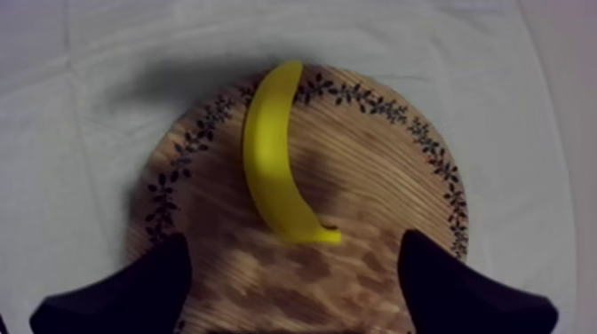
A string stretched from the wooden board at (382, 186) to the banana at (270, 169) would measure 109 mm.
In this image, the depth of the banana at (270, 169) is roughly 235 mm.
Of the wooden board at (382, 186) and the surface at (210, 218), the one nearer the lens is the surface at (210, 218).
